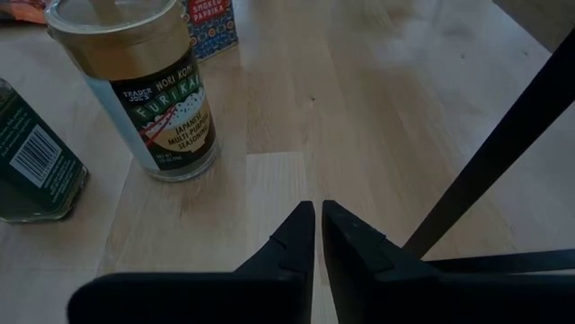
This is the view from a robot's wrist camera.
Question: Give me the fingertip distance to the tan-lidded jar seen at (x=144, y=85).
Answer: That's about 4.4 inches.

